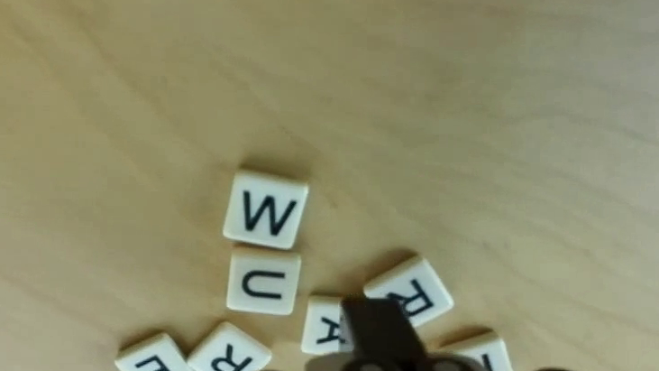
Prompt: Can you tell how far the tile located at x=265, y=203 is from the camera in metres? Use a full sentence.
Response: The tile located at x=265, y=203 sits 0.165 meters from the camera.

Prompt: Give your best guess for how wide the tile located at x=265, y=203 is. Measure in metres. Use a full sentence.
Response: The real width of the tile located at x=265, y=203 is roughly 0.018 meters.

